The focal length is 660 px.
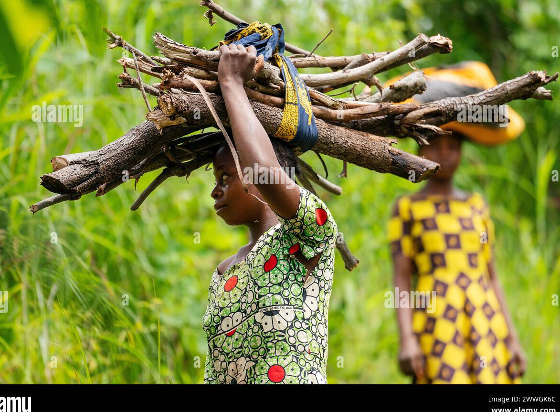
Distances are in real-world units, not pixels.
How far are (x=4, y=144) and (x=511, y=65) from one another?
17.1 feet

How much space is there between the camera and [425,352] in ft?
11.1

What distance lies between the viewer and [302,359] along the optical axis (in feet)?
6.09

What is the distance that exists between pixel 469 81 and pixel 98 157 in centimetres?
232

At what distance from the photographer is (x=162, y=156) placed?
2075 mm

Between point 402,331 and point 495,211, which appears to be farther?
point 495,211

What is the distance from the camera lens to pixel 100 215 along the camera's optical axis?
3558 mm

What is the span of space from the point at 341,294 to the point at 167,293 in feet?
4.21

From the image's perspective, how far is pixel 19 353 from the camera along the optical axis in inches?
121

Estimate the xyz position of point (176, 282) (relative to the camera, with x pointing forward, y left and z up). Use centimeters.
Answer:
(381, 59, -44)

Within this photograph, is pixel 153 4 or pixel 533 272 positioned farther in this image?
pixel 533 272

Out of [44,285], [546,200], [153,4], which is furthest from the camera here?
[546,200]

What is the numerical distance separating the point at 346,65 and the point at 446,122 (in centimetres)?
39

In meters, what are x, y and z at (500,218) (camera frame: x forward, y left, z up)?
(5.70, -1.88, -0.11)

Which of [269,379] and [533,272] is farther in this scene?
[533,272]

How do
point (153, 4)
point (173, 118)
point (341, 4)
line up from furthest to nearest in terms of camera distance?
point (341, 4)
point (153, 4)
point (173, 118)

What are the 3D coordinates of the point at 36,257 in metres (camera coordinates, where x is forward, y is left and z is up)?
(3.03, 1.12, -0.23)

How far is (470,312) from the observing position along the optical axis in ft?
11.0

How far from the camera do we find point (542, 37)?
6.45 metres

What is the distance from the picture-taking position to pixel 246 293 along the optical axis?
1.92 m

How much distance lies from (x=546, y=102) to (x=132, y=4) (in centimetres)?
437

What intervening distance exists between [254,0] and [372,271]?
2.21 metres

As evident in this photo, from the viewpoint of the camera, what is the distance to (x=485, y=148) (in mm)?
6386
